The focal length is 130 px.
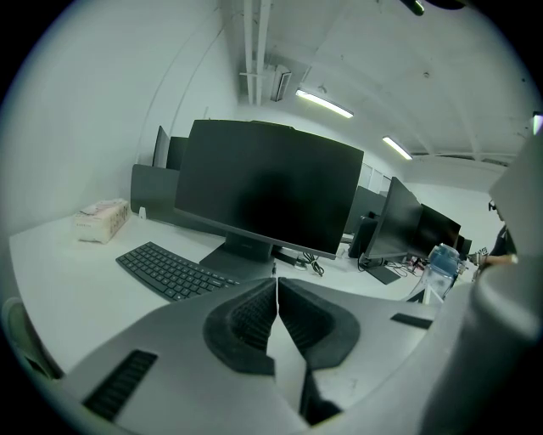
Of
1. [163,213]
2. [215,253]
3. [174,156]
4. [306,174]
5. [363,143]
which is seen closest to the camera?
[306,174]

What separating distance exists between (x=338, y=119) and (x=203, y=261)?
382.0 cm

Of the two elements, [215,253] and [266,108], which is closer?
[215,253]

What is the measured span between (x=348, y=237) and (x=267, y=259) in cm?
88.9

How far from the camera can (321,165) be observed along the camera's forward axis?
31.3 cm

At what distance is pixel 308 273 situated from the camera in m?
0.448

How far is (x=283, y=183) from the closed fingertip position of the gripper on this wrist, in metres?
0.261

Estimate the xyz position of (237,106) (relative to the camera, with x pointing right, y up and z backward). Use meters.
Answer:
(-0.826, 2.432, -2.260)

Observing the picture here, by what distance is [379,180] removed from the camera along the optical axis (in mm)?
3095

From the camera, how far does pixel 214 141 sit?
0.334m

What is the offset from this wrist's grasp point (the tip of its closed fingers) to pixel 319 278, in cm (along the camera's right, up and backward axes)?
(15.7, -17.4, -32.2)

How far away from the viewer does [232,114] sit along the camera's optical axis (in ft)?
6.953

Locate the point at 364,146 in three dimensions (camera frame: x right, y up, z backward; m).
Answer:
(2.407, 1.878, -2.769)

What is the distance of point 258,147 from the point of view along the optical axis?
0.324 m

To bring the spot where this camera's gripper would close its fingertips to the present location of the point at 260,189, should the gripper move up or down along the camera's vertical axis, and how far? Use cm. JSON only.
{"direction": "up", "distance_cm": 12.5}

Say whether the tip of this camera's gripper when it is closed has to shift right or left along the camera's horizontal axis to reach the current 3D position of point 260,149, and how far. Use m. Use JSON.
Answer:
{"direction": "left", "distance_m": 0.047}

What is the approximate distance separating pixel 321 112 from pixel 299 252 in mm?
3432

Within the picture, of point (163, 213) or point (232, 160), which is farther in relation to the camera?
point (163, 213)

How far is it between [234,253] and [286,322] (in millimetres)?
375

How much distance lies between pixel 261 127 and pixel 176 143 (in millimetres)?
564

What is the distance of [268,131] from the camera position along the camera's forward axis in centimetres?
31.4

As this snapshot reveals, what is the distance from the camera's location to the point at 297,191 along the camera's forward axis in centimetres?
32.8

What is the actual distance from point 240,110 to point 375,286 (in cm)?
346.5

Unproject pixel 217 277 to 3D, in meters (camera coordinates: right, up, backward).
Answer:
(-0.144, -0.154, -0.290)

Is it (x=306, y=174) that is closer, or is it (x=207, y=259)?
(x=306, y=174)

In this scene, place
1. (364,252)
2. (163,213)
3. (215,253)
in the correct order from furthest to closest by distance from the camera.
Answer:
1. (364,252)
2. (163,213)
3. (215,253)

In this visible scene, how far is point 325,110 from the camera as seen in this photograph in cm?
245.9
